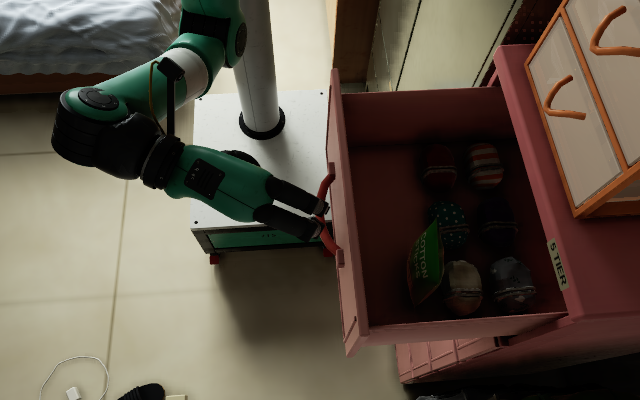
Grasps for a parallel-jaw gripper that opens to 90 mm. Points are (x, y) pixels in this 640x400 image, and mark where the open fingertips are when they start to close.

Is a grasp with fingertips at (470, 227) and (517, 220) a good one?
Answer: Yes

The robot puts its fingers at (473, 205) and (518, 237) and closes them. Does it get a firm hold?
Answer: Yes

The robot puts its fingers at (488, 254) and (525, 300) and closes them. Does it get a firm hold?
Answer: No

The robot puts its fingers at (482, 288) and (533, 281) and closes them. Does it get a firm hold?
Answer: Yes

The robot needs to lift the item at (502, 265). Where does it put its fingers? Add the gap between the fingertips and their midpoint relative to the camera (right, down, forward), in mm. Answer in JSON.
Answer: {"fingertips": [[482, 285], [536, 284]], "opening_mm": 86, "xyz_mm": [297, 134, 739]}

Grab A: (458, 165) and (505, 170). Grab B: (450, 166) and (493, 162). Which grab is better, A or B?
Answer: A

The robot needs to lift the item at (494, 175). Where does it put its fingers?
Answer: [[456, 165], [507, 172]]

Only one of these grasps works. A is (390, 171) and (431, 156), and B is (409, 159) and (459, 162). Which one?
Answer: B

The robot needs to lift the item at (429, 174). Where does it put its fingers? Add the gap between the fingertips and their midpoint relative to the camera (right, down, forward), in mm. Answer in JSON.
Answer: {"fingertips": [[413, 171], [457, 170]], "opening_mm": 78, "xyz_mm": [202, -50, 821]}

